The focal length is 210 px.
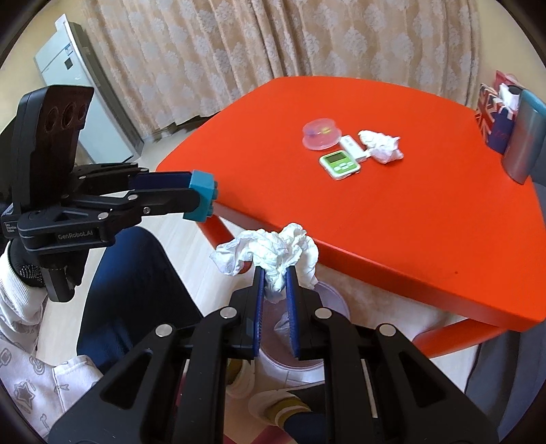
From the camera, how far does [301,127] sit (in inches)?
13.47

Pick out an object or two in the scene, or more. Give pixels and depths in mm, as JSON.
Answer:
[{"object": "crumpled white tissue", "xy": [273, 251], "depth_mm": 116}, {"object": "bin", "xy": [335, 302], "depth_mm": 439}]

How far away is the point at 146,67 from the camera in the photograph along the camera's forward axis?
107.5 centimetres

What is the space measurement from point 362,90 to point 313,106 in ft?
0.513

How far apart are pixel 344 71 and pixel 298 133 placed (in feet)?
3.337

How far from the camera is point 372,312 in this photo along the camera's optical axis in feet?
1.766

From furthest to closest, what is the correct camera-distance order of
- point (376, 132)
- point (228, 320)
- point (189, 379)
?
1. point (376, 132)
2. point (228, 320)
3. point (189, 379)

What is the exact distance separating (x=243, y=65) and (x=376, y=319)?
4.736 feet

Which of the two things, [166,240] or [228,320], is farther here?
[166,240]

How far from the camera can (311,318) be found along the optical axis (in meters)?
0.076

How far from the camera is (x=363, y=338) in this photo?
0.067 m

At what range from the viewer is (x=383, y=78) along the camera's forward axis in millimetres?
888

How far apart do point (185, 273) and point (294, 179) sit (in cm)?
70.4

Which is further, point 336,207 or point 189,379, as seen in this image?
point 336,207

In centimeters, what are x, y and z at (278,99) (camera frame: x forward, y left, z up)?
(45.1, -1.4, 29.5)

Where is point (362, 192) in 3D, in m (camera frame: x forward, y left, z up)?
(0.226, -0.104, 0.033)

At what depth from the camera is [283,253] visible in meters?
0.118

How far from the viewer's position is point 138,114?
4.791 ft
